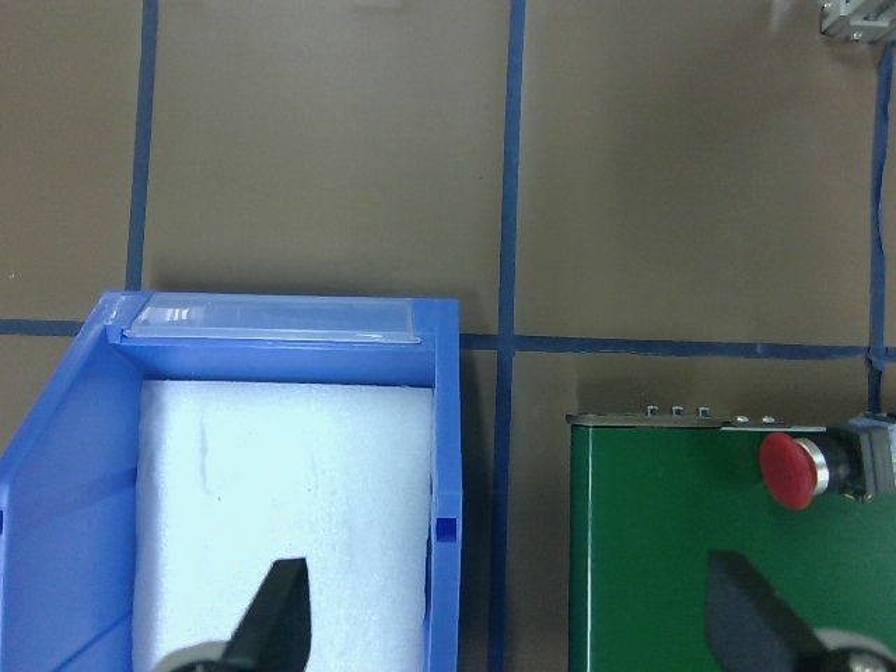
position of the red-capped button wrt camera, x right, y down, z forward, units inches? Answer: [6.9, 2.6, 13.2]
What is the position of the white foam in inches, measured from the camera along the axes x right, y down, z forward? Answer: [-4.4, 3.1, 15.0]
